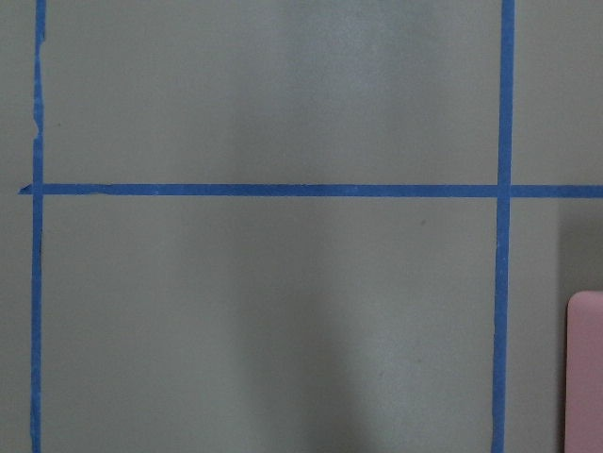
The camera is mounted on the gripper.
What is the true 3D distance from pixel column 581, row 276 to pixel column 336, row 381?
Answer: ~21.3 cm
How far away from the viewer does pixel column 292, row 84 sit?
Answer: ~36.5 cm
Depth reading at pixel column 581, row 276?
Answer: ~34.2 cm
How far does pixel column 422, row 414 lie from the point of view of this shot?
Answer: ~35.8 cm
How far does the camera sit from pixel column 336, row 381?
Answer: ~36.6 cm
